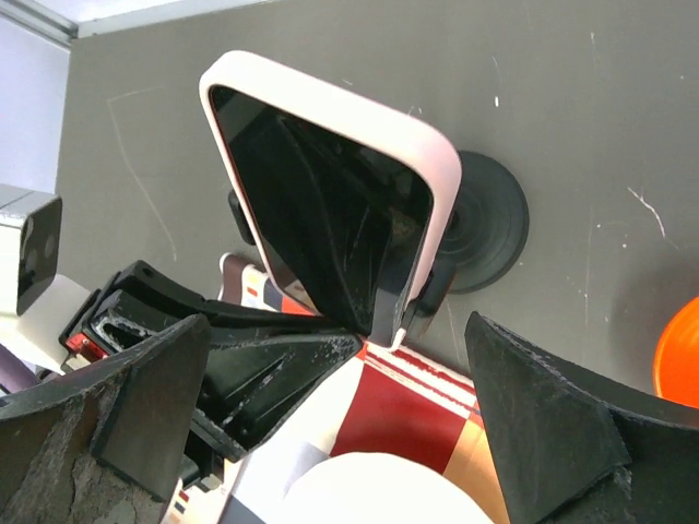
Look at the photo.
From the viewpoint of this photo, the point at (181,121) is 19 in away.
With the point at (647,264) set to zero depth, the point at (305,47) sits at 5 in.
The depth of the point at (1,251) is 6 in.
